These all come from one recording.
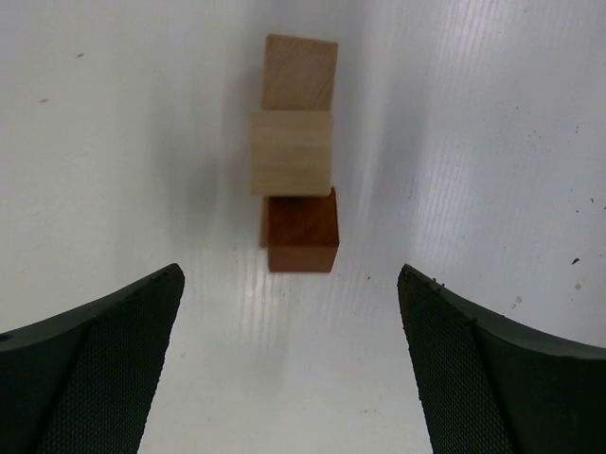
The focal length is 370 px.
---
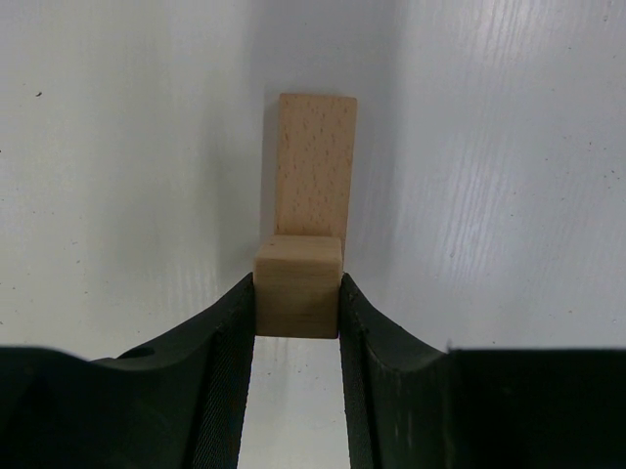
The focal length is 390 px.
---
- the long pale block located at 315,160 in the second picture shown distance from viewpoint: 5.9 inches
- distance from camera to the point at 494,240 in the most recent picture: 6.9 inches
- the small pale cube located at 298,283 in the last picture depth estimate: 5.1 inches
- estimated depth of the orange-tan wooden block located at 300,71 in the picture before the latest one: 6.0 inches
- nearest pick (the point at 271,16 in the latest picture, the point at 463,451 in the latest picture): the point at 463,451 in the latest picture
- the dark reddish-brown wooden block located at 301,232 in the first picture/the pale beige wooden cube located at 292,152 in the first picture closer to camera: the pale beige wooden cube
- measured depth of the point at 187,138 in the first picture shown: 7.8 inches
